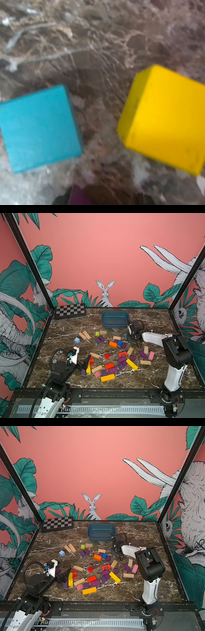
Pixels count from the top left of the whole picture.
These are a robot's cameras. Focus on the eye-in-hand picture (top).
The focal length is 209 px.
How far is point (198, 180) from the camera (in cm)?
10.2
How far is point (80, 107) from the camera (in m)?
0.102
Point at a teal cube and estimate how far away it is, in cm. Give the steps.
Location: (39, 129)
Edge pixels: (3, 139), (76, 118)
Size in pixels = √((76 − 3)² + (139 − 118)²) = 76 px
True size ≈ 3.1 cm
Depth = focal length × true size / size in pixels = 209 × 3.1 / 76 = 8.5 cm
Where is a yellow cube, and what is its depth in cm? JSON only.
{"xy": [172, 120], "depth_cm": 7.4}
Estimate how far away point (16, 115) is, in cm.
8.7
